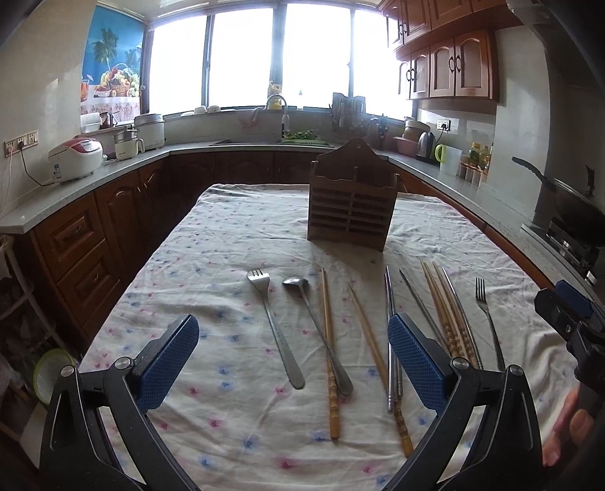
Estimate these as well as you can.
Query: If I'm looking through this camera, how far away is the spot at pixel x=441, y=268?
Result: 0.354m
Query: What's the camera's distance to the spot at pixel x=407, y=351?
Result: 0.087m
Query: Is the spot at pixel x=236, y=343 farther from the camera than the spot at pixel x=297, y=59, or is it the other way around?
Result: the spot at pixel x=297, y=59
Query: Which one's nearer, the spot at pixel x=165, y=429 or the spot at pixel x=295, y=181?
Result: the spot at pixel x=165, y=429
